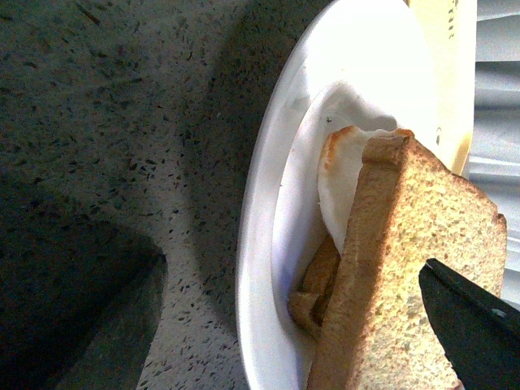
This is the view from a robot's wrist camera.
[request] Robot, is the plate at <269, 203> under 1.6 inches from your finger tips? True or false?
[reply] True.
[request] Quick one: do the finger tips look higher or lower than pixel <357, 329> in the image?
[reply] Higher.
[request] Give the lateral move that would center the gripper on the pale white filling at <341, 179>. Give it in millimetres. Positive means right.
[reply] 29
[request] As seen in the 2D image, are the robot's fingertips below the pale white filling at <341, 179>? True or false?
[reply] True.
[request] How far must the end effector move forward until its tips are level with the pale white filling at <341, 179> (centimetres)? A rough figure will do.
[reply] 6
